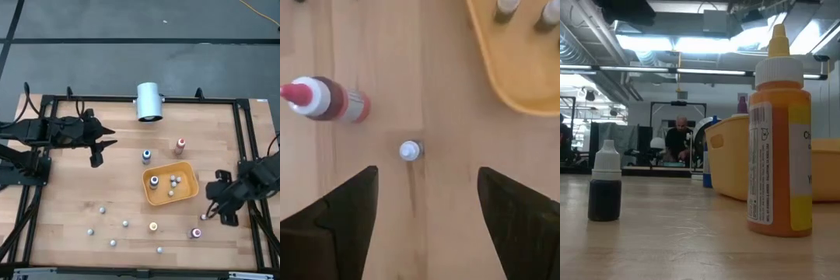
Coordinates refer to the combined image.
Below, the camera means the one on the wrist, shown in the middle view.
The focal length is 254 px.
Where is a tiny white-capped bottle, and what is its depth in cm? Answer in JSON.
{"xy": [411, 150], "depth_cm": 22.3}
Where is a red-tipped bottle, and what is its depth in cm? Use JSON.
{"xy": [326, 99], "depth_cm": 18.4}
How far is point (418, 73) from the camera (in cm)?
25.6
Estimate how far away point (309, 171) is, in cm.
28.4
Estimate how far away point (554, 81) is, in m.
0.228
